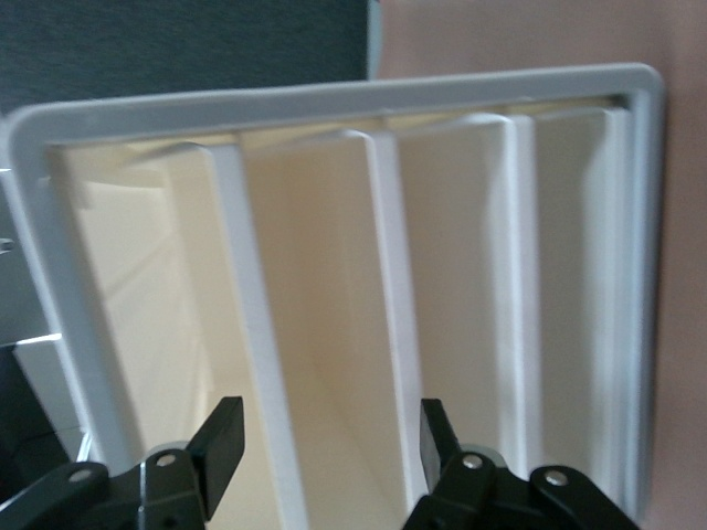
Input: the depth at point <44, 114> in centimeters? Tell me briefly.
Output: Close to 14.2 cm.
Input: Can you tell me which is farther away, point <579, 82> or point <649, 449>? Answer in a sentence.
Output: Point <649, 449> is the more distant one.
Input: Which is at a greater distance from the camera, point <115, 186> or point <252, 296>? Tell me briefly.
Output: Point <115, 186>, I'd say.
Input: In this picture, how far from the camera is point <175, 166> in centimeters? Tell me briefly.
Output: 17.4 cm or so.
Input: Please tell me the depth of point <656, 414> as seen from the camera. Report lengths in centimeters. Tell me briefly.
Output: Approximately 25.8 cm.
